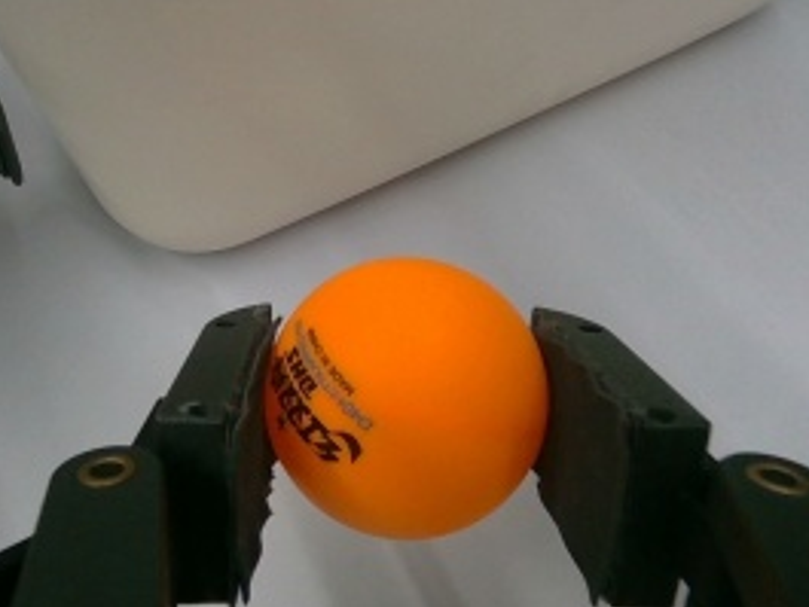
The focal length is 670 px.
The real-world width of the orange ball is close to 3 cm.
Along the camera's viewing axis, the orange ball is 7 cm out.
